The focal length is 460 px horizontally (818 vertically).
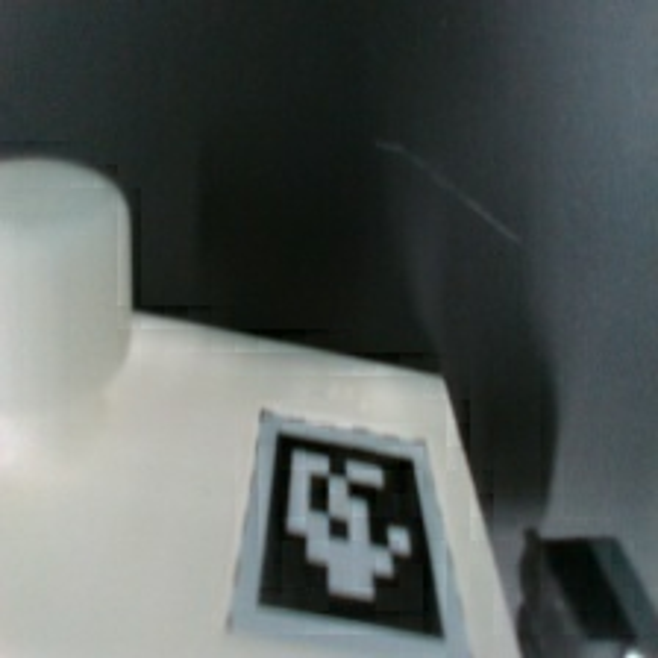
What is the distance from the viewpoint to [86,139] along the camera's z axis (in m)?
0.077

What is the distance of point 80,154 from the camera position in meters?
0.078

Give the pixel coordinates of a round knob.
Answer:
[60,265]

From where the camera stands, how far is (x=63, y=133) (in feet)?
0.253

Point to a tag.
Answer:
[353,524]

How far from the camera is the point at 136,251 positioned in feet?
0.268
